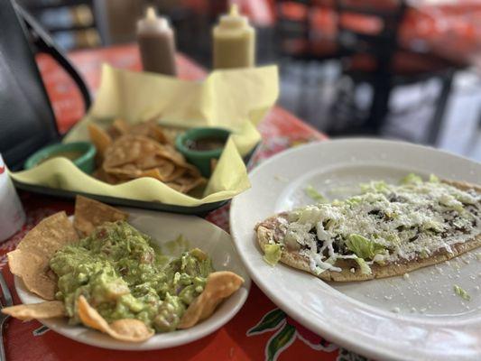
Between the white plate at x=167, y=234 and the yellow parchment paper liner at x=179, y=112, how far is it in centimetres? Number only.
21.7
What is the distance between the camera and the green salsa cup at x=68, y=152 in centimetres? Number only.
54.9
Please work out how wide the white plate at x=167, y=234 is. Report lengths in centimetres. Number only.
14.4
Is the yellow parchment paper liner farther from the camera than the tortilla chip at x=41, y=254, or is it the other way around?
yellow parchment paper liner
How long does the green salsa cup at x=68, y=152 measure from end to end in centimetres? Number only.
6.3
